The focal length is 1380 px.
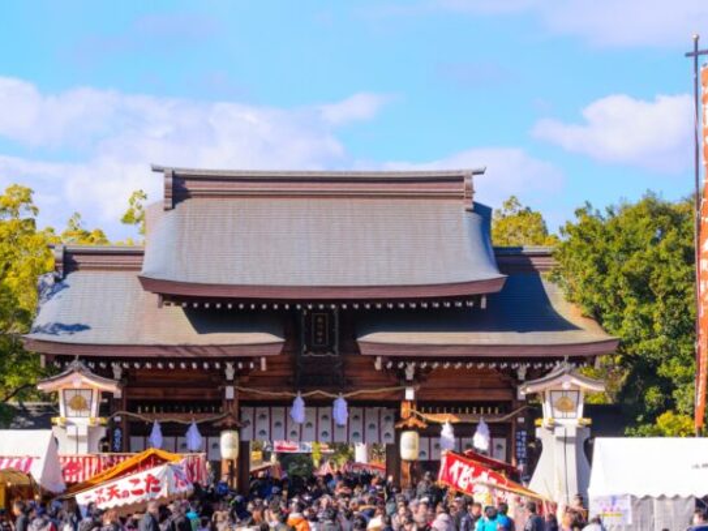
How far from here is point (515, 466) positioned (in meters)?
39.1

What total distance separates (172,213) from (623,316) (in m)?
14.3

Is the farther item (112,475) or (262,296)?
(262,296)

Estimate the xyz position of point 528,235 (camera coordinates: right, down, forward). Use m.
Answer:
(8.87, -1.52, 69.85)

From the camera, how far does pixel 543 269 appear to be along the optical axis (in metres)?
43.3

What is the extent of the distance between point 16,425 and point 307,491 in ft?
36.7

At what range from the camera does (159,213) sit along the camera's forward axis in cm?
4394

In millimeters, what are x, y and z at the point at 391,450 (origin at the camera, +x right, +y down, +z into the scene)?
(1136, 5565, 41349)

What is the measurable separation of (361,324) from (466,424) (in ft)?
13.9

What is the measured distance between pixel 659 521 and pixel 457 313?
15421 mm

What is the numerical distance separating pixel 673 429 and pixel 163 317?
1516cm

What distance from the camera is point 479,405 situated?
4077cm

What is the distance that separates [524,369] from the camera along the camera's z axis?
39.7m

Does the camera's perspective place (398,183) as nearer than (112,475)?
No

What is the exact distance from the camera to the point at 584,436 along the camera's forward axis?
37902 millimetres

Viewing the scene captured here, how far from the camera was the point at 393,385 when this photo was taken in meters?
40.3

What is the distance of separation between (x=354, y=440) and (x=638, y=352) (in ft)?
29.1

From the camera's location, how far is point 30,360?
42.3m

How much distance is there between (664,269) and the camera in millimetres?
40664

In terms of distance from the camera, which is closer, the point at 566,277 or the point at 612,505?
the point at 612,505

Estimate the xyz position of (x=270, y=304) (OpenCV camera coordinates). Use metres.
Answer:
(-2.40, 1.13, 39.58)
